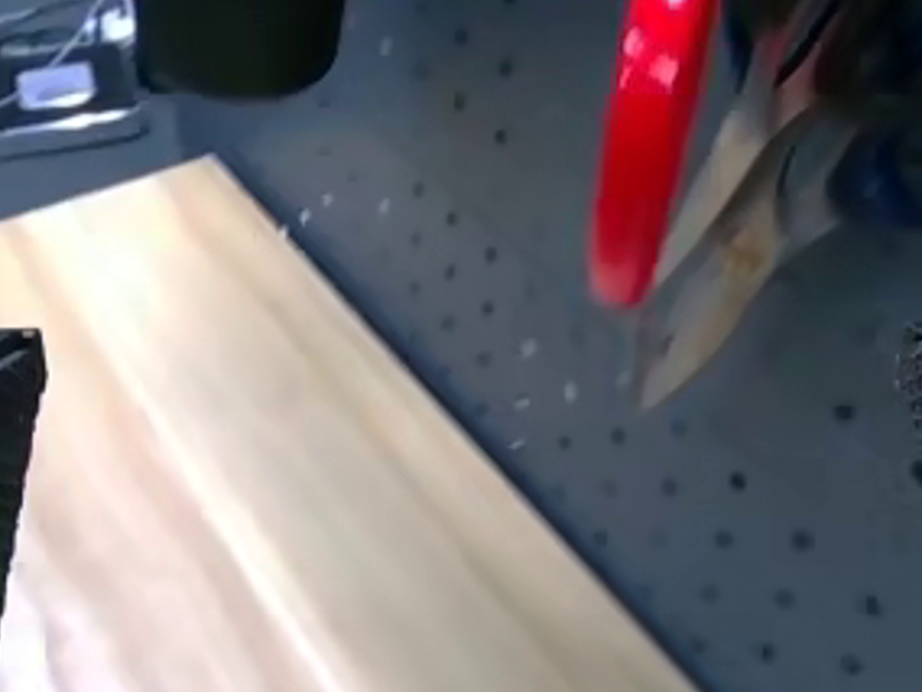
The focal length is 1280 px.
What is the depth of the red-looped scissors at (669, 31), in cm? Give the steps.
Actual span ~ 1.2 cm
Edge pixels: (627, 25), (707, 38)
Span in the image = sqrt((707 - 627)**2 + (38 - 25)**2) = 81 px
Depth = focal length * actual span / span in the image = 1280 * 1.2 / 81 = 19.0 cm
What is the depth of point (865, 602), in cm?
31.2
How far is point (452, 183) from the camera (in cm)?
44.4
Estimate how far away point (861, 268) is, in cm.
27.4
